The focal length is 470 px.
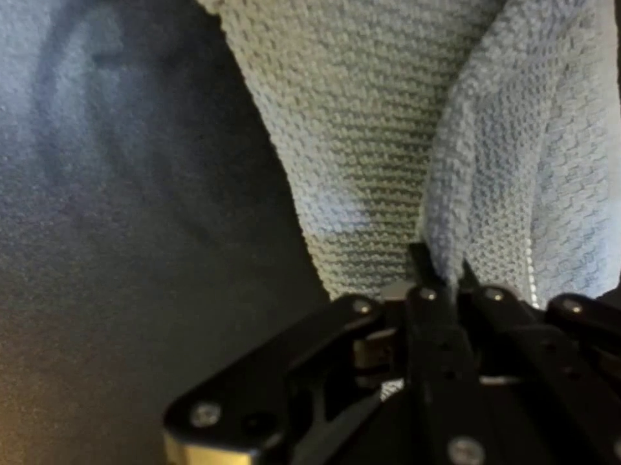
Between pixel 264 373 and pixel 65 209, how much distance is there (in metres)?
0.116

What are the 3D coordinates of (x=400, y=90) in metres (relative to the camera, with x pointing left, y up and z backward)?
(-0.030, 0.047, -0.153)

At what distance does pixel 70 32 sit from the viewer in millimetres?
157

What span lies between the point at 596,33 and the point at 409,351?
0.163m

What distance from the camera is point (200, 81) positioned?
6.74 inches

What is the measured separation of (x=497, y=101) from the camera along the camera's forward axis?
0.555 ft

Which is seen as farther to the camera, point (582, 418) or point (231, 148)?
point (231, 148)

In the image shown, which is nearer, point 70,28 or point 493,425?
point 493,425

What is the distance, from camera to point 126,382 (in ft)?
0.677

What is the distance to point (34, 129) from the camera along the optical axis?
165 millimetres

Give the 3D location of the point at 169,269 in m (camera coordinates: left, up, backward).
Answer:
(0.055, -0.015, -0.193)

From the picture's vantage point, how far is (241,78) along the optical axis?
17.5cm

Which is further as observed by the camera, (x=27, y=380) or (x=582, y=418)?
(x=27, y=380)

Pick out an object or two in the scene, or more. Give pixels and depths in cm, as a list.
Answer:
- towel (363, 129): 15.8 cm

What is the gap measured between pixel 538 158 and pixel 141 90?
0.153m

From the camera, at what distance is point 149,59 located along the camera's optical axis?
0.165 metres

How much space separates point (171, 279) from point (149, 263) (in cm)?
1.1

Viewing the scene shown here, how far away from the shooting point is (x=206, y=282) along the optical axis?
0.199 meters
